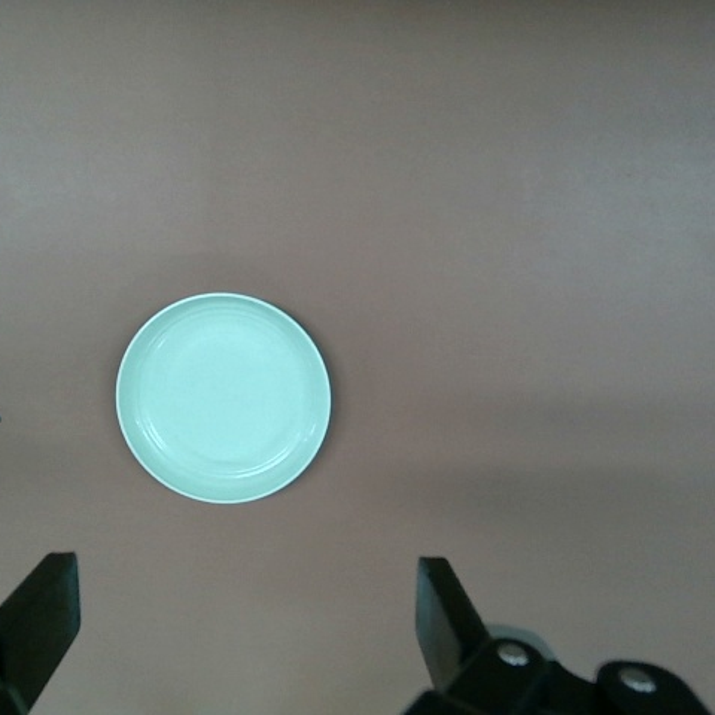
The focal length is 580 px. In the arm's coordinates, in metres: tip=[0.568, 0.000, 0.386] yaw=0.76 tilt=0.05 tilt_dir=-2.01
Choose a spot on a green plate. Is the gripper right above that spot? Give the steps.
Green plate: at (224, 396)
Spot straight below the gripper: (294, 369)
Gap right in the picture ≈ -0.067 m
Gap up in the picture ≈ -0.026 m
Picture right, in the arm's axes = (cos(yaw), sin(yaw)) = (cos(0.76), sin(0.76)) = (0.725, 0.689)
Picture up, in the arm's axes = (-sin(yaw), cos(yaw)) = (-0.689, 0.725)
Move = gap right × picture right + gap up × picture up = -0.067 × (0.725, 0.689) + (-0.026) × (-0.689, 0.725) = (-0.031, -0.065) m
New position = tip + move = (0.568, 0.000) + (-0.031, -0.065) = (0.537, -0.065) m
Distance to move = √((-0.031)² + (-0.065)²) = 0.072 m
Lined up (within 0.02 m)? 0.072 ≥ 0.02, so no
